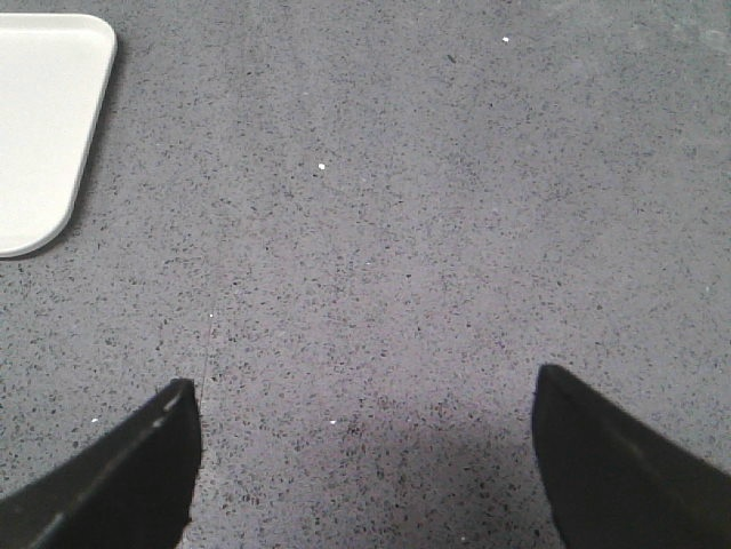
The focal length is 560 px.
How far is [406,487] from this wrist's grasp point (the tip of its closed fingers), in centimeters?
19.7

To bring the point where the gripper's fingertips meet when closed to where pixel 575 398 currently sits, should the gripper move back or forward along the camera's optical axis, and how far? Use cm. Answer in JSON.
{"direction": "back", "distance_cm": 1.9}

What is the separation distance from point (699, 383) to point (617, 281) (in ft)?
0.241

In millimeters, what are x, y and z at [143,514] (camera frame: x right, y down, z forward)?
(-33, 39, 87)

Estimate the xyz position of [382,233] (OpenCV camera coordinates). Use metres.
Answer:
(0.013, -0.018, 0.371)

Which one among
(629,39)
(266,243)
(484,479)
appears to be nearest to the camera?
(484,479)

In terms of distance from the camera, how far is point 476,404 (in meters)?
0.316

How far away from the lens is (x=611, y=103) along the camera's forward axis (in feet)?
1.451

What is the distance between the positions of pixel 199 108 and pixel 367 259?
17.9 cm

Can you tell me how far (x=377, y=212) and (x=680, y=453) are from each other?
0.307 meters

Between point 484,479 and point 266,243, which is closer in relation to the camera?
point 484,479

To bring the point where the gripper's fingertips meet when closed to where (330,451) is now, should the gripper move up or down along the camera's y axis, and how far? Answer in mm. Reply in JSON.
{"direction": "down", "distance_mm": 69}

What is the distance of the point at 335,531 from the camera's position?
0.922 feet

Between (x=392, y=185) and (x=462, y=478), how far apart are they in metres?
0.194

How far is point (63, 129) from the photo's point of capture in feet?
1.319

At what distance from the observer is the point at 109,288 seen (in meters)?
0.343

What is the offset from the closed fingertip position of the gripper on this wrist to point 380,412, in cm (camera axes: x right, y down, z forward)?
(0.7, 5.2, 19.5)

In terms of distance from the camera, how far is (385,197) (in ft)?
1.270

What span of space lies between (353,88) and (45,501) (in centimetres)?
40.4

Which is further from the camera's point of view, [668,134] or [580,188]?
[668,134]

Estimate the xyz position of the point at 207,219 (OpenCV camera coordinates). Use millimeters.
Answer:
(-102, -28, 372)

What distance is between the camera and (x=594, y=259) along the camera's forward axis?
0.368 metres

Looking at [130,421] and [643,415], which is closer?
[130,421]

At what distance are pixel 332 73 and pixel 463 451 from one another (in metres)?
0.299

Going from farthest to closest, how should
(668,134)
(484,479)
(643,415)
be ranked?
(668,134)
(643,415)
(484,479)

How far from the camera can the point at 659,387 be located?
32.6 cm

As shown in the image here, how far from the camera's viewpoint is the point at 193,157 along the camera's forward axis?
39.8 centimetres
